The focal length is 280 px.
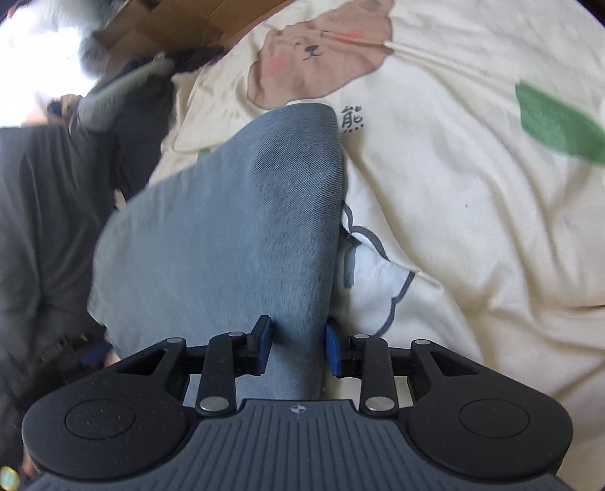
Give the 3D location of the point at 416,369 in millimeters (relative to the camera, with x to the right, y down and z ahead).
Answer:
(37, 34, 79)

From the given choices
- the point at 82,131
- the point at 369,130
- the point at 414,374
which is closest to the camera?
the point at 414,374

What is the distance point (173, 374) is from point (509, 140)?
0.18 m

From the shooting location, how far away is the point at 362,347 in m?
0.10

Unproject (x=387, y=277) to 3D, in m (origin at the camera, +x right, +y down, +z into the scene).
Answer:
(0.045, 0.009, 0.142)

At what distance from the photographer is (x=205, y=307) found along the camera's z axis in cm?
23.2

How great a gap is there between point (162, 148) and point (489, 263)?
0.50m

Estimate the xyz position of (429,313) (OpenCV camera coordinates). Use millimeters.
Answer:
(59, 24, 118)

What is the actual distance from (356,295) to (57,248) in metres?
0.69

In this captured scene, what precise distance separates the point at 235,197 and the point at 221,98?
250 millimetres

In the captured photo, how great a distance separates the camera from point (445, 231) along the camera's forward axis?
0.13 m

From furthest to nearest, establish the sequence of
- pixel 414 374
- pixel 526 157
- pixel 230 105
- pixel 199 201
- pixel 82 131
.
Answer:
1. pixel 82 131
2. pixel 230 105
3. pixel 199 201
4. pixel 526 157
5. pixel 414 374

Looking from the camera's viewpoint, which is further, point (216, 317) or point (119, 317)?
point (119, 317)

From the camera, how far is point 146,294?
31.8 cm

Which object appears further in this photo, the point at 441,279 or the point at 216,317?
the point at 216,317

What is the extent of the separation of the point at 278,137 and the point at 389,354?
15.3 centimetres

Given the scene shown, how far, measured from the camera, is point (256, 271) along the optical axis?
185 millimetres

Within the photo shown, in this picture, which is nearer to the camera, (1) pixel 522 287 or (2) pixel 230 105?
(1) pixel 522 287

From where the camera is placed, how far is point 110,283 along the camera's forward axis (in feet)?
1.29

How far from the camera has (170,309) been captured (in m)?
0.27

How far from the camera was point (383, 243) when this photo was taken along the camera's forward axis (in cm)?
13.1

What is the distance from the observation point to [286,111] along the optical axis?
0.18 m

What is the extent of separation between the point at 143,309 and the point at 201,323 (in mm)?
139
